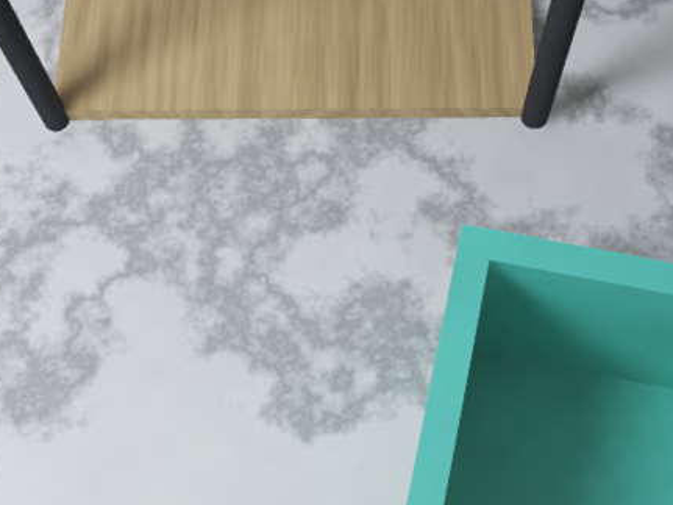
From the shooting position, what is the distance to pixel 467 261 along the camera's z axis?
427mm

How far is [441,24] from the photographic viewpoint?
1.978ft

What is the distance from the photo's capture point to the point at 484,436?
1.694 ft

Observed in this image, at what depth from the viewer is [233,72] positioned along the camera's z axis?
1.952ft

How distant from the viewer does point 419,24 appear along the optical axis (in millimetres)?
603
